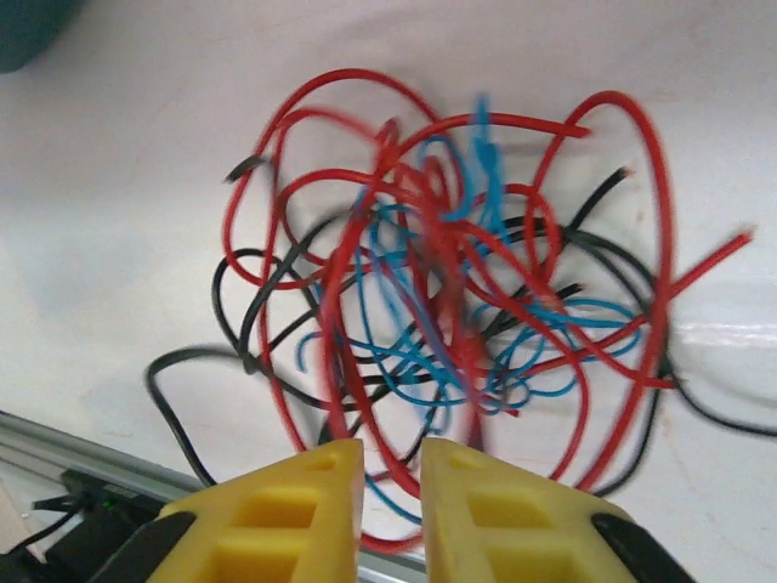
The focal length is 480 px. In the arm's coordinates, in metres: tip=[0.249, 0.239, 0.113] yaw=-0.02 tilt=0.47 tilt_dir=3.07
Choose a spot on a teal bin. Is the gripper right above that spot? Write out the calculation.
Teal bin: at (30, 23)
Going straight down, the gripper lands at: (508, 291)
Gap right in the picture: about -0.217 m
Gap up in the picture: about 0.088 m
Picture right, in the arm's axes = (cos(yaw), sin(yaw)) = (cos(-0.02), sin(-0.02)) = (1.000, -0.020)
Picture up, in the arm's axes = (-sin(yaw), cos(yaw)) = (0.020, 1.000)
Move = gap right * picture right + gap up * picture up = -0.217 * (1.000, -0.020) + 0.088 * (0.020, 1.000) = (-0.215, 0.092) m
Target = tip + move = (0.249, 0.239) + (-0.215, 0.092) = (0.034, 0.331) m
Length of the move = sqrt((-0.215)^2 + 0.092^2) = 0.234 m
Lined up (within 0.02 m)? 0.234 >= 0.02, so no
